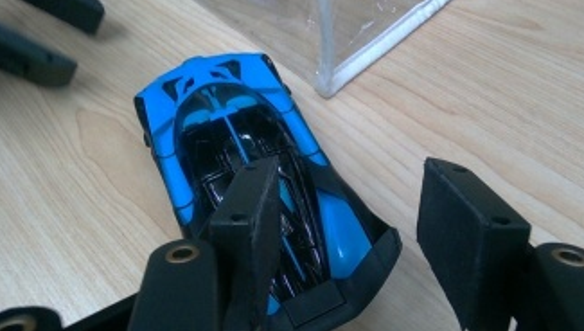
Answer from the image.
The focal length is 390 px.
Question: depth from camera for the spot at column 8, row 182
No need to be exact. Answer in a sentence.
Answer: Along the camera's viewing axis, the spot at column 8, row 182 is 19 centimetres out.

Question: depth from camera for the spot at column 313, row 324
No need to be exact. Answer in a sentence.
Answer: Along the camera's viewing axis, the spot at column 313, row 324 is 12 centimetres out.

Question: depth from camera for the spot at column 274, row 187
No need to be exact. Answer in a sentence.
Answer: Along the camera's viewing axis, the spot at column 274, row 187 is 9 centimetres out.

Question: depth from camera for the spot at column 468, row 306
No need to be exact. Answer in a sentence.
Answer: Along the camera's viewing axis, the spot at column 468, row 306 is 8 centimetres out.

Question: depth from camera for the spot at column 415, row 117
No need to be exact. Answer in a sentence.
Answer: Along the camera's viewing axis, the spot at column 415, row 117 is 20 centimetres out.

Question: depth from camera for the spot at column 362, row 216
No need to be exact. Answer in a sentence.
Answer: Along the camera's viewing axis, the spot at column 362, row 216 is 14 centimetres out.

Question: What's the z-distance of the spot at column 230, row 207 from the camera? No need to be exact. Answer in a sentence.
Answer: In this image, the depth of the spot at column 230, row 207 is roughly 8 centimetres.

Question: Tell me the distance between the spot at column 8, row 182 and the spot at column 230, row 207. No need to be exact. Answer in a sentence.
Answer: In the real scene, the spot at column 8, row 182 and the spot at column 230, row 207 are separated by 16 centimetres, point to point.

